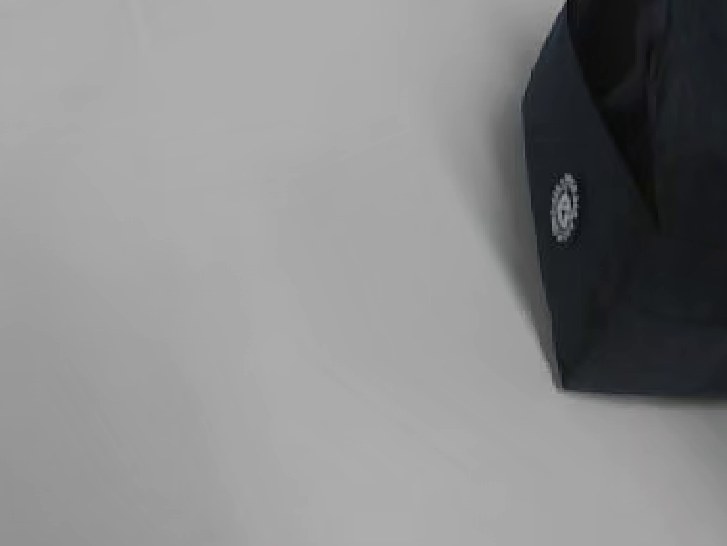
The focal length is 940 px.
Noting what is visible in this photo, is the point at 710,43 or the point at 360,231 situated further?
the point at 360,231

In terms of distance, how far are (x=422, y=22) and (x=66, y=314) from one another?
0.873 ft

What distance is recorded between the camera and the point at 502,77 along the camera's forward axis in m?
0.537

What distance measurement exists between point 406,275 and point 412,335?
0.033 meters

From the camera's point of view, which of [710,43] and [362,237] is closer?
[710,43]

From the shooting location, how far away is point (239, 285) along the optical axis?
1.516ft

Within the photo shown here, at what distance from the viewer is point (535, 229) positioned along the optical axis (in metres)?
0.475

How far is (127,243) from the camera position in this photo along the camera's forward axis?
47.9 centimetres

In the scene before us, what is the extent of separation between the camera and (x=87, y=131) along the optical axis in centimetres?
52.0

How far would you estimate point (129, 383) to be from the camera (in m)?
0.436

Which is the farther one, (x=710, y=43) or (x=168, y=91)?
(x=168, y=91)

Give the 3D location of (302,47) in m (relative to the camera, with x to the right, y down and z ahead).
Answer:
(-0.036, -0.134, 0.552)

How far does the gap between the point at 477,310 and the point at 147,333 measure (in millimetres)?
154

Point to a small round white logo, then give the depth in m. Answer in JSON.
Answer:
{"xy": [566, 206], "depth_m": 0.411}

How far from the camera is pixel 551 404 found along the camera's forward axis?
0.422 m

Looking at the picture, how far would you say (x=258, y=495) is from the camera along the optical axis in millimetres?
406

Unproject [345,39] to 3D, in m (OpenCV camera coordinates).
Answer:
(-0.011, -0.140, 0.556)

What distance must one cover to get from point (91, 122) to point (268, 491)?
0.237 m
